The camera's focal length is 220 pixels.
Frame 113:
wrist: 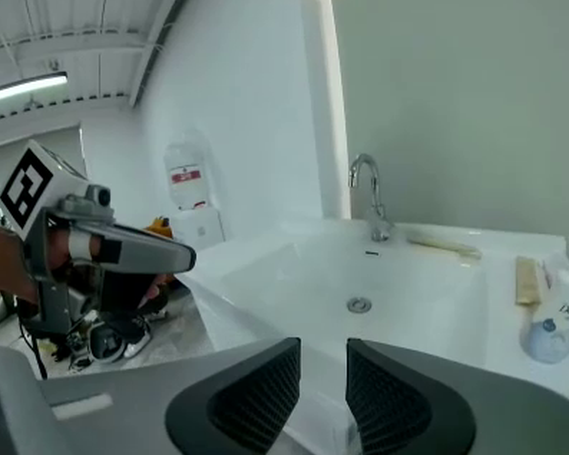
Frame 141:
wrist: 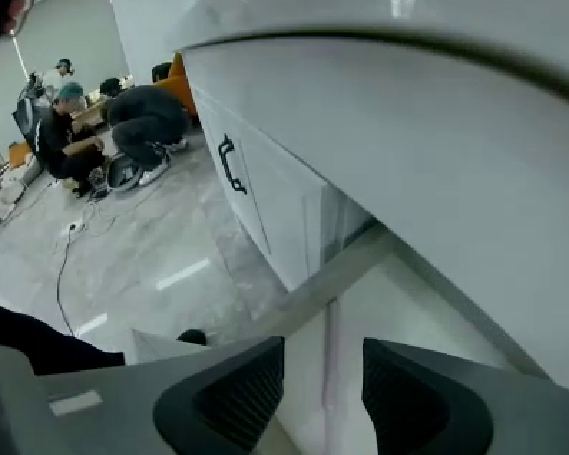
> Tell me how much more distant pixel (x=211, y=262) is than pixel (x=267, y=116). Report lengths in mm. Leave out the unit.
724
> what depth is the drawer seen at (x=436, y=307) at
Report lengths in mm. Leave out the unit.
173
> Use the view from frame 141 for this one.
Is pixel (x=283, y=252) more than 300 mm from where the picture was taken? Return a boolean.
True
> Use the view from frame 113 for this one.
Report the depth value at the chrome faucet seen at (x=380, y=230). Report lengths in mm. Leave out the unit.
545
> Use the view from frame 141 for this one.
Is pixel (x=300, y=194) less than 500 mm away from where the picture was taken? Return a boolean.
True
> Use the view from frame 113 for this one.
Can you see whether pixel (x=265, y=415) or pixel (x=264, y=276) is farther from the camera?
pixel (x=264, y=276)
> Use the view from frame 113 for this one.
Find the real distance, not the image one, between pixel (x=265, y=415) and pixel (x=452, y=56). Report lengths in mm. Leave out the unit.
885
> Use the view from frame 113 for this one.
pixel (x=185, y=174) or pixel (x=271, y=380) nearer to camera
pixel (x=271, y=380)
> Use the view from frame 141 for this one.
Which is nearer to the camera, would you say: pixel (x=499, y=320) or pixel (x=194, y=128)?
pixel (x=499, y=320)
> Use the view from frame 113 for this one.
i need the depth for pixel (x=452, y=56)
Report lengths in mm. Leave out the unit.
445
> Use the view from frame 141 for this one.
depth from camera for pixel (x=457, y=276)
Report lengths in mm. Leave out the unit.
85
